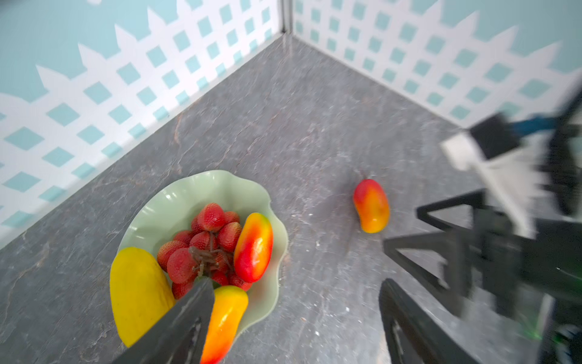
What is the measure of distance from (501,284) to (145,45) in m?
0.576

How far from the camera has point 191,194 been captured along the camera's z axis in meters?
0.322

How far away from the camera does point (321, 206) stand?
1.187ft

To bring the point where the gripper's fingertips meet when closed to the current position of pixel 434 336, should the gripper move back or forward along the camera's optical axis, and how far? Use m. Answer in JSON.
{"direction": "back", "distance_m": 0.032}

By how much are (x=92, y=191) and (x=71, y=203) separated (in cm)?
3.5

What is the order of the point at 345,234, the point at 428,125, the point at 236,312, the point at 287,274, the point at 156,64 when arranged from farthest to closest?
the point at 428,125
the point at 156,64
the point at 345,234
the point at 287,274
the point at 236,312

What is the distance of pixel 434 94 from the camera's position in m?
0.462

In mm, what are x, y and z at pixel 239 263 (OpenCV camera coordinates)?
(-64, 98, 247)

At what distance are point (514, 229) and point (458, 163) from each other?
62mm

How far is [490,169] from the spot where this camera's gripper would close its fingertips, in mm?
194

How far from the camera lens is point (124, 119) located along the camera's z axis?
416 millimetres

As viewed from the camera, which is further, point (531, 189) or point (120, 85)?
point (120, 85)

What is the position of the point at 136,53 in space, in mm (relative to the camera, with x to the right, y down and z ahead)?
(-289, -215, 377)

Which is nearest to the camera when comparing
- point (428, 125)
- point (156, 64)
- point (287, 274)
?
point (287, 274)

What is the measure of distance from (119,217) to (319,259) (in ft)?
1.150

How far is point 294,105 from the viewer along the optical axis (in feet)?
1.514

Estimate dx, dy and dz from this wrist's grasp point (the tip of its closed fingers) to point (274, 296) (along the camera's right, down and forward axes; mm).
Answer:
(-23, 90, 162)

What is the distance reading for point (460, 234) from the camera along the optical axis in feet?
0.550

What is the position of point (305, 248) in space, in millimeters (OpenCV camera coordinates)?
(21, 108, 333)

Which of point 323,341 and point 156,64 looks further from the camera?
point 156,64

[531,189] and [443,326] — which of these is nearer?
[531,189]

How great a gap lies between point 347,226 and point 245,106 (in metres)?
0.322

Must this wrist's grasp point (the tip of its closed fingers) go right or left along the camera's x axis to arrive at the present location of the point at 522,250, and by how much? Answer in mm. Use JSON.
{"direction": "right", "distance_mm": 169}

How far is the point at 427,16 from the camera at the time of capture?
1.282 feet

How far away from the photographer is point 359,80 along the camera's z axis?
0.499 m

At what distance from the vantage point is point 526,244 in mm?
149

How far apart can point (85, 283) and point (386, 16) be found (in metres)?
0.715
